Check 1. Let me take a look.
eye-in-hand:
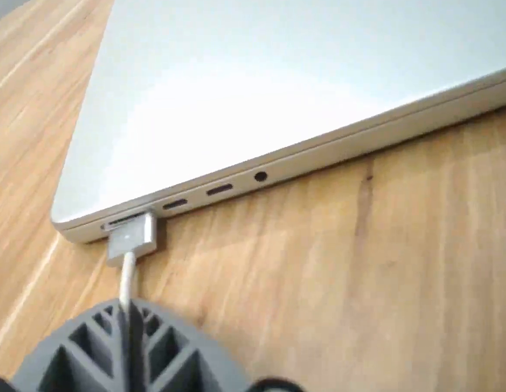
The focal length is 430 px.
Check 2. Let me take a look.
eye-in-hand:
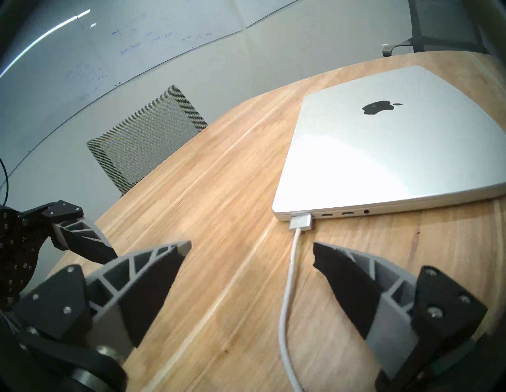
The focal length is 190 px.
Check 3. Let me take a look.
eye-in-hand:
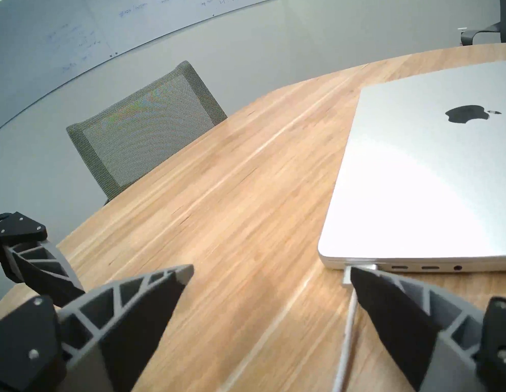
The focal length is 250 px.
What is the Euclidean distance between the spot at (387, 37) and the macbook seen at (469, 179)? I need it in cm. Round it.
233
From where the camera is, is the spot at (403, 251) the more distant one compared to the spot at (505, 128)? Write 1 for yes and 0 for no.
0
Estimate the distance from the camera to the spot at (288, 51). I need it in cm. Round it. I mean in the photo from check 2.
206
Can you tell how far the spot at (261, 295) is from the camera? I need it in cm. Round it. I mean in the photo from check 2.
13
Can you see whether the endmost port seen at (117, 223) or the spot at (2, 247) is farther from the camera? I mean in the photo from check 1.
spot at (2, 247)
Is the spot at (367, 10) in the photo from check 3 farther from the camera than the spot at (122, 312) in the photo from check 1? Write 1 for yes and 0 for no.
1
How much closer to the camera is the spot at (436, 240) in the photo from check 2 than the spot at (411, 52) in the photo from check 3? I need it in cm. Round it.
165
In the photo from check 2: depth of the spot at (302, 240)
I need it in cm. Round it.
15
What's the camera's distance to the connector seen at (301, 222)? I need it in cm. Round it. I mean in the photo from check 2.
14
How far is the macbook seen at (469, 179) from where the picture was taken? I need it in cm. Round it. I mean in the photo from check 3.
13
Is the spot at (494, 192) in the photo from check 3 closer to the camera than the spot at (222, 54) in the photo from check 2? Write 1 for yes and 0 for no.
1
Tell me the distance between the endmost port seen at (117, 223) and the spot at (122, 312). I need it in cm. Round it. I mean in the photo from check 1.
4
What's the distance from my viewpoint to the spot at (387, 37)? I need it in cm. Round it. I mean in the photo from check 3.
181
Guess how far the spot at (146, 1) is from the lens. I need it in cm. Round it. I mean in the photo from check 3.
150
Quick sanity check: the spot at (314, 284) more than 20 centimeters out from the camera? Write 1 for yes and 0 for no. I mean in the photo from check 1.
0
